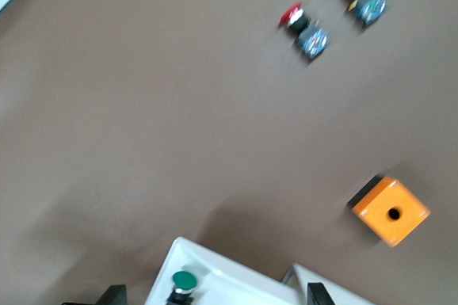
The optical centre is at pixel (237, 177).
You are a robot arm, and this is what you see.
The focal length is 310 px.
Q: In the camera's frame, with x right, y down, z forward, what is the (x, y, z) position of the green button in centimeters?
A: (-7.7, 15.0, 45.0)
